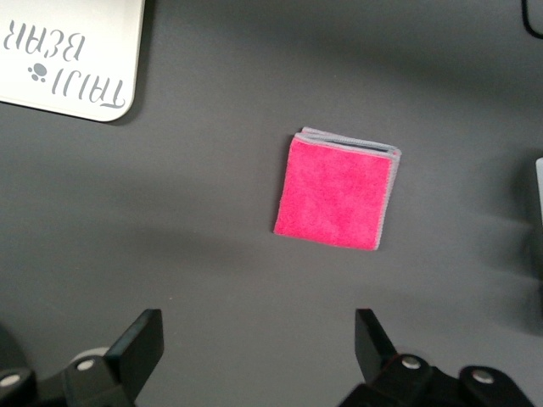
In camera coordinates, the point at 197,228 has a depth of 15.2 inches.
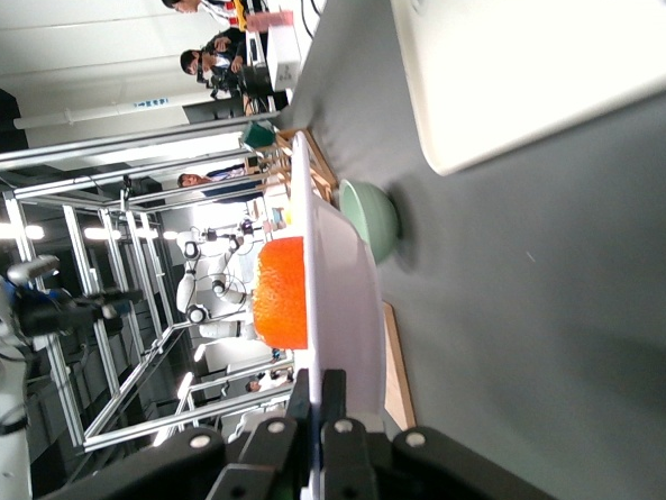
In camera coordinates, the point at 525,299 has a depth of 13.7 inches.
